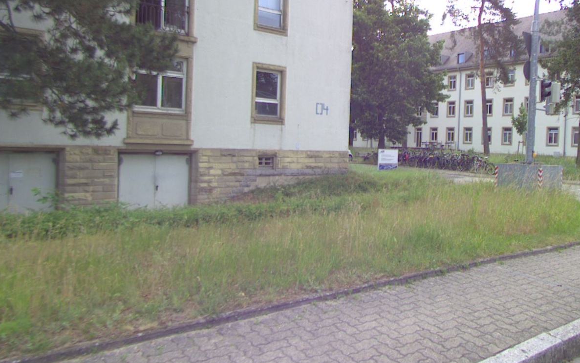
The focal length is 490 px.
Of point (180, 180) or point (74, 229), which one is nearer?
point (74, 229)

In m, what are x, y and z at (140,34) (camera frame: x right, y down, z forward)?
(-3.25, -3.12, 10.90)

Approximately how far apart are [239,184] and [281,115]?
318 cm

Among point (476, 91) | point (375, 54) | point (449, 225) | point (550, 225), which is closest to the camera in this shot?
point (449, 225)

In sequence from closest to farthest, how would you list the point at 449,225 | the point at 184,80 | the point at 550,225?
the point at 449,225
the point at 550,225
the point at 184,80

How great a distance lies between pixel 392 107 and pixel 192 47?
20.7 m

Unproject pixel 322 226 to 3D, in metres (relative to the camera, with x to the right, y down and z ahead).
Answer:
(0.48, 0.62, 7.05)

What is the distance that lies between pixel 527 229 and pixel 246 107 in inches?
511

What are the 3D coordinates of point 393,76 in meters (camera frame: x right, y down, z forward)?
(7.03, -6.82, 31.97)

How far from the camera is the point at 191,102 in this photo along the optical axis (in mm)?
17384

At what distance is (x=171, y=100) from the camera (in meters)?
19.5

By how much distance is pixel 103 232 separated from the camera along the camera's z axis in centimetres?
628

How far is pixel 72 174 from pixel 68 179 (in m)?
0.20

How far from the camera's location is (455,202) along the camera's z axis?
892 cm

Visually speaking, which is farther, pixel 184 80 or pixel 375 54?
pixel 375 54

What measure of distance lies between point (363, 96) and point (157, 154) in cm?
1758

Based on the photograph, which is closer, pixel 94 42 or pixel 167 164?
pixel 94 42

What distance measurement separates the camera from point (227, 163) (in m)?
18.4

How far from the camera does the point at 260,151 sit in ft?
62.5

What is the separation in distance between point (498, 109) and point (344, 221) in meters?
58.5

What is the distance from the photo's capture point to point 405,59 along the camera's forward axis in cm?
3183

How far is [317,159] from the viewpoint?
67.6 ft

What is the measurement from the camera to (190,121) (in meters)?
17.5
